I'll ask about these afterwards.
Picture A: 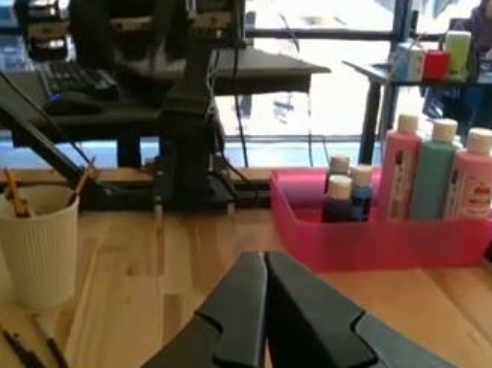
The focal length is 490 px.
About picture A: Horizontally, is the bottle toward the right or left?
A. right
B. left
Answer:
A.
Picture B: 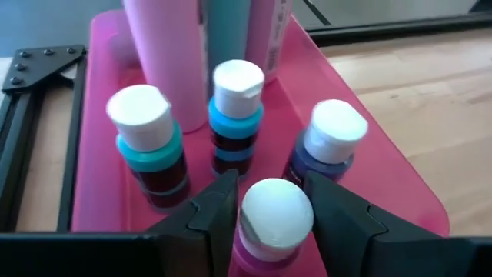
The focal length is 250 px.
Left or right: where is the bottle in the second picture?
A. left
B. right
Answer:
B.
